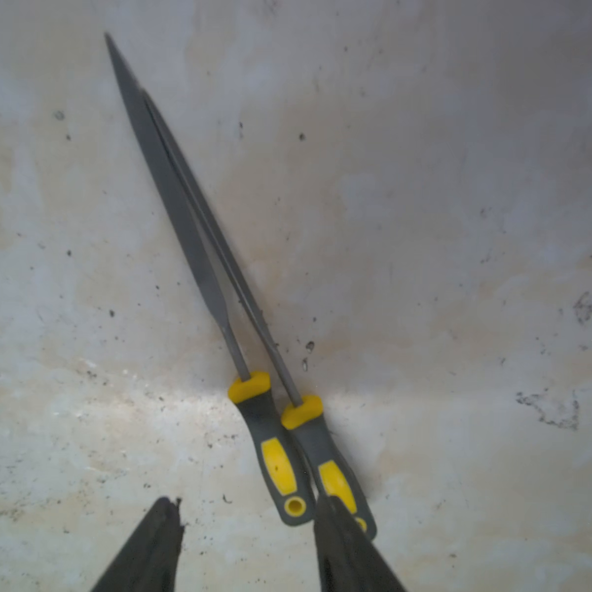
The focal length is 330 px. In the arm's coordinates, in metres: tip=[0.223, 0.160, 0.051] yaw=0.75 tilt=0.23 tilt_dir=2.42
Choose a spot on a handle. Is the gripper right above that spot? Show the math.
Handle: pixel (280, 461)
Where the gripper would land: (253, 430)
Gap right in the picture ≈ 0.010 m
Gap up in the picture ≈ -0.012 m
Picture right, in the arm's axes = (cos(yaw), sin(yaw)) = (cos(0.75), sin(0.75)) = (0.732, 0.682)
Picture up, in the arm's axes = (-sin(yaw), cos(yaw)) = (-0.682, 0.732)
Move = gap right · picture right + gap up · picture up = 0.010 · (0.732, 0.682) + (-0.012) · (-0.682, 0.732) = (0.016, -0.002) m
New position = tip + move = (0.223, 0.160) + (0.016, -0.002) = (0.239, 0.158) m
Length of the move = √(0.016² + (-0.002)²) = 0.016 m
Lined up (within 0.02 m)? 0.016 < 0.02, so yes
